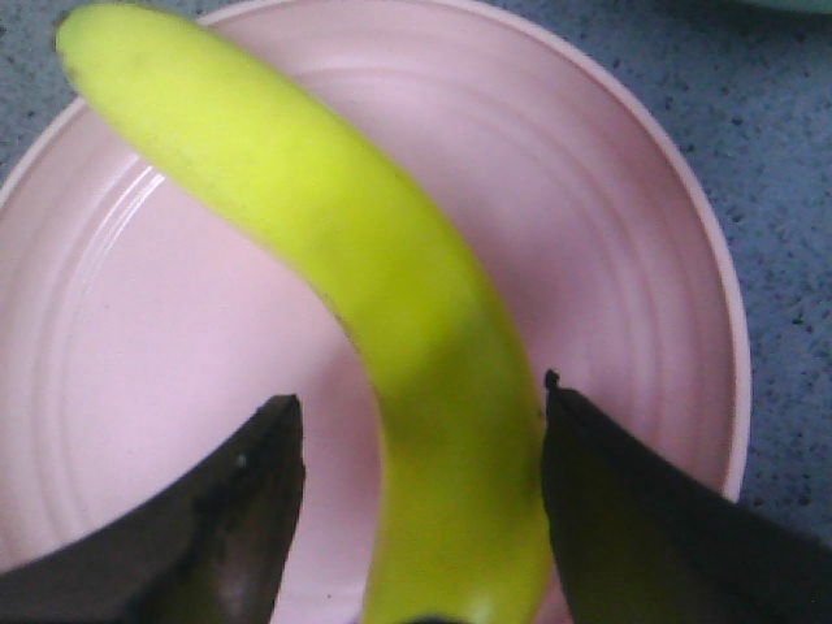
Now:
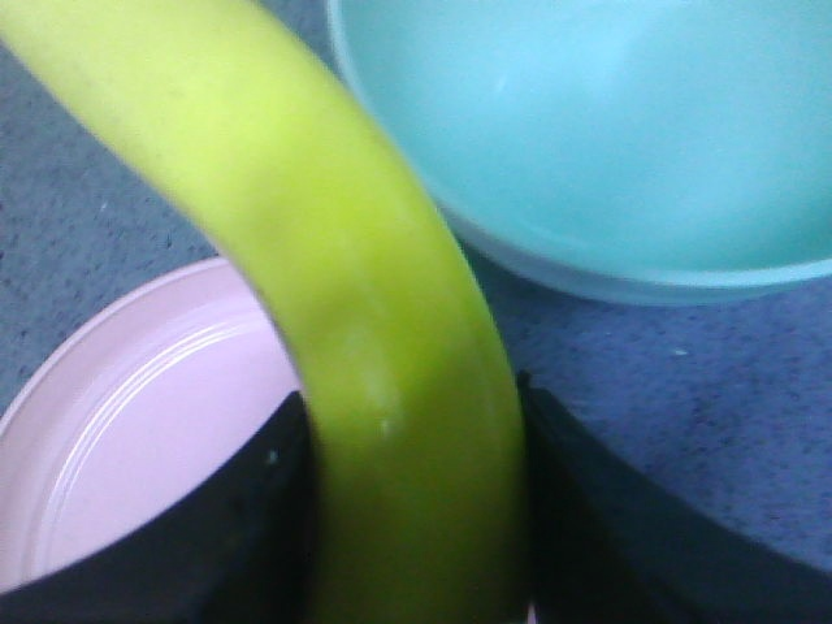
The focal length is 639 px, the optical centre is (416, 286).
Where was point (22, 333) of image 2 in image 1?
[30, 113]
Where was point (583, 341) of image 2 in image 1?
[750, 109]
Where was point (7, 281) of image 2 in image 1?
[10, 59]
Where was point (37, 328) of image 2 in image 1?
[46, 110]
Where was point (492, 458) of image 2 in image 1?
moved
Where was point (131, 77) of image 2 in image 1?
moved
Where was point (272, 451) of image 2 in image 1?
on the gripper
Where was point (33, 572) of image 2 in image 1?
[44, 384]
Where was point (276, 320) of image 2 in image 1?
moved
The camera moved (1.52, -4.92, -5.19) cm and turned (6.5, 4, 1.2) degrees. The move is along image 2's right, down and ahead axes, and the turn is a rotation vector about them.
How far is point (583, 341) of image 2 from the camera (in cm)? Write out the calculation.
Match in image 1: (750, 109)
Lens distortion: small
Corrected for the turn = (750, 109) rotated by (-6.5, -4, -1.2) degrees = (685, 183)
Disparity in y = 183 - 341 = -158 px
Pixels from centre = 183 - 286 = -103 px
Depth = (focal length · move down - pixels from centre · move ahead) / disparity = (639 · (-4.92) - (-103) · (-5.19)) / (-158) = (-3143.88 - 534.57) / (-158) = -3678.45 / (-158) = 23.3 cm
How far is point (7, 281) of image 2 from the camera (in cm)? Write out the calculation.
Match in image 1: (10, 59)
Lens distortion: small
Corrected for the turn = (10, 59) rotated by (-6.5, -4, -1.2) degrees = (-45, 138)
Disparity in y = 138 - 281 = -143 px
Pixels from centre = 138 - 286 = -148 px
Depth = (focal length · move down - pixels from centre · move ahead) / disparity = (639 · (-4.92) - (-148) · (-5.19)) / (-143) = (-3143.88 - 768.12) / (-143) = -3912 / (-143) = 27.4 cm
